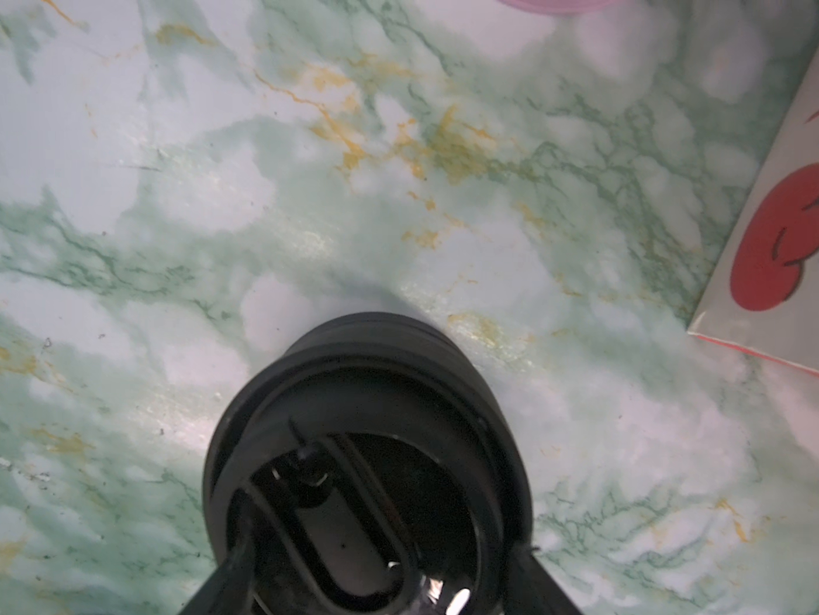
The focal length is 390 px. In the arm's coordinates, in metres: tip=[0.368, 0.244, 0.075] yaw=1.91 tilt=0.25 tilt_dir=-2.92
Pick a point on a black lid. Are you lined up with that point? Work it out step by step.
Black lid: pixel (413, 486)
Spot straight below the gripper: (371, 563)
Offset right in the picture ≈ 0.009 m
Offset up in the picture ≈ 0.020 m
Picture right, in the arm's axes = (cos(yaw), sin(yaw)) = (cos(1.91), sin(1.91)) = (-0.333, 0.943)
Picture up, in the arm's axes = (-sin(yaw), cos(yaw)) = (-0.943, -0.333)
Move = offset right × picture right + offset up × picture up = 0.009 × (-0.333, 0.943) + 0.020 × (-0.943, -0.333) = (-0.022, 0.002) m
New position = tip + move = (0.368, 0.244) + (-0.022, 0.002) = (0.346, 0.246) m
Length of the move = √((-0.022)² + 0.002²) = 0.022 m
Lined up (within 0.02 m)? 0.022 ≥ 0.02, so no
